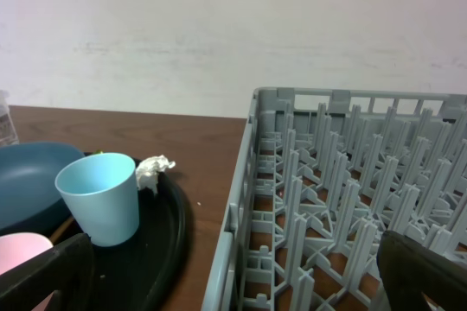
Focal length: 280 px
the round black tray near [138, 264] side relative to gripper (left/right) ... left
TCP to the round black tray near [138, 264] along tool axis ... 14 cm
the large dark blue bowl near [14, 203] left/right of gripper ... left
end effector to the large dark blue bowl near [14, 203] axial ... 24 cm
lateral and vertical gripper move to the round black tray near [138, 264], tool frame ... left 10 cm, then down 15 cm
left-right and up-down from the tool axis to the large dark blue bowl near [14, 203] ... left 30 cm, then down 14 cm
